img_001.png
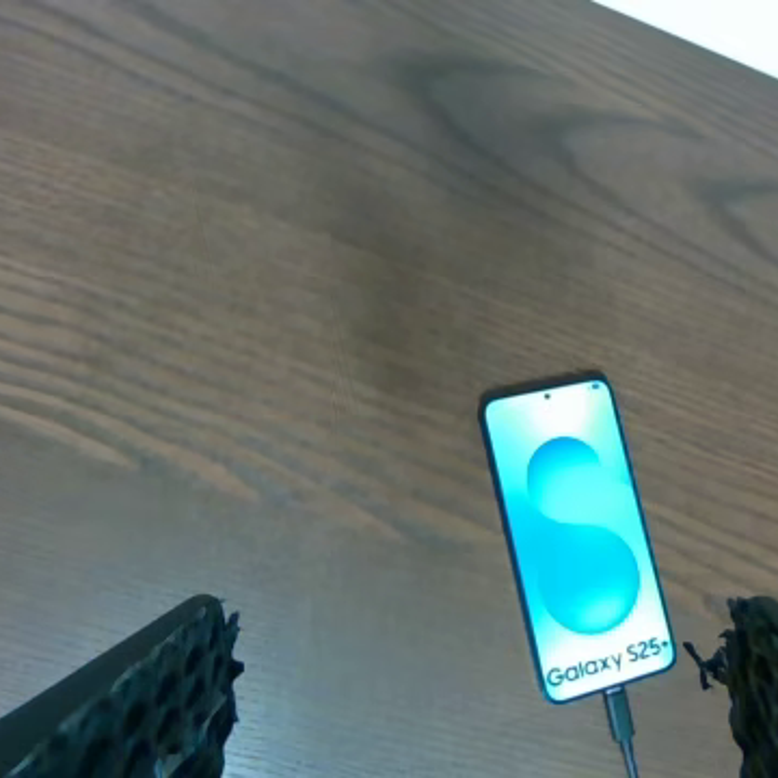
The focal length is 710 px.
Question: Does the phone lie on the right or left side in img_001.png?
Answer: right

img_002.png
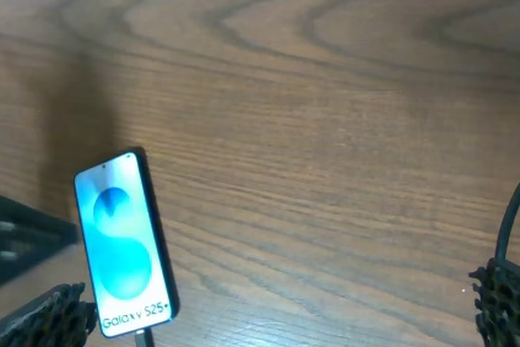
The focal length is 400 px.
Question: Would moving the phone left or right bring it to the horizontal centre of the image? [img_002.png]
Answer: right

